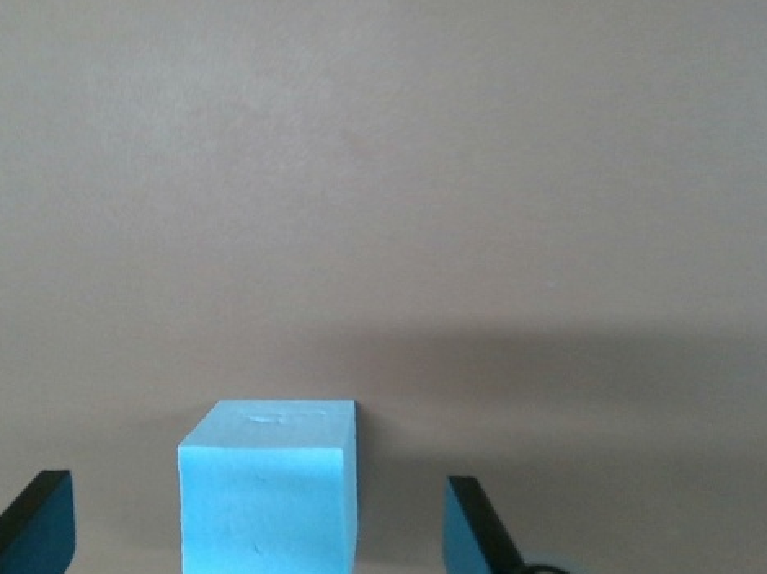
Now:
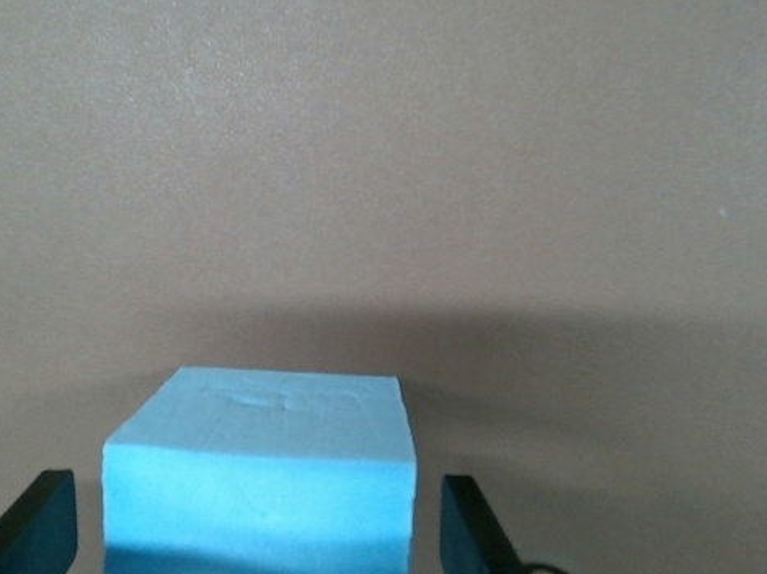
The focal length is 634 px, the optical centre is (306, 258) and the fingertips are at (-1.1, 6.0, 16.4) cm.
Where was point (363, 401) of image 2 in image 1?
[327, 416]
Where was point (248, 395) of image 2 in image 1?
[259, 416]
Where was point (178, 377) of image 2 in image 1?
[218, 406]
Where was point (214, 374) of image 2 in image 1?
[242, 403]
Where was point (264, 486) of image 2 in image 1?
[267, 465]
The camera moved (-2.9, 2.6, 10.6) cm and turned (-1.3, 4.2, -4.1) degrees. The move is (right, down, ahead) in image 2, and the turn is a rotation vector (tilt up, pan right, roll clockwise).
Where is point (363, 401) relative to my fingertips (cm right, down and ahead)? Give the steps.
Same point in image 1: (327, 416)
Lens distortion: small
Without the rotation = (327, 416) rotated by (1.3, -4.2, 4.1) degrees = (270, 400)
Shift in x = 270 - 363 = -93 px
Pixels from centre = 270 - 306 = -36 px
Depth = (focal length * move right - pixels from centre * move ahead) / shift = (634 * (-2.9) - (-36) * 10.6) / (-93) = (-1838.6 - (-381.6)) / (-93) = -1457 / (-93) = 15.7 cm
Right of the camera = (x - centre x) * depth / focal length = (363 - 306) * 15.7 / 634 = 1.4 cm
Down from the camera = (y - centre y) * depth / focal length = (401 - 258) * 15.7 / 634 = 3.5 cm
Offset = (right, down, depth) - fingertips = (1.4, 3.5, 15.7) - (-1.1, 6.0, 16.4) = (2.5, -2.5, -0.7) cm
Between the fingers? no
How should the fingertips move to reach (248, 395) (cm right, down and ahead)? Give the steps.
Same point in image 1: (259, 416)
Lens distortion: small
Without the rotation = (259, 416) rotated by (1.3, -4.2, 4.1) degrees = (202, 397)
Shift in x = 202 - 248 = -46 px
Pixels from centre = 202 - 306 = -104 px
Depth = (focal length * move right - pixels from centre * move ahead) / shift = (634 * (-2.9) - (-104) * 10.6) / (-46) = (-1838.6 - (-1102.4)) / (-46) = -736.2 / (-46) = 16.0 cm
Right of the camera = (x - centre x) * depth / focal length = (248 - 306) * 16.0 / 634 = -1.5 cm
Down from the camera = (y - centre y) * depth / focal length = (395 - 258) * 16.0 / 634 = 3.5 cm
Offset = (right, down, depth) - fingertips = (-1.5, 3.5, 16.0) - (-1.1, 6.0, 16.4) = (-0.4, -2.5, -0.4) cm
Between the fingers? no
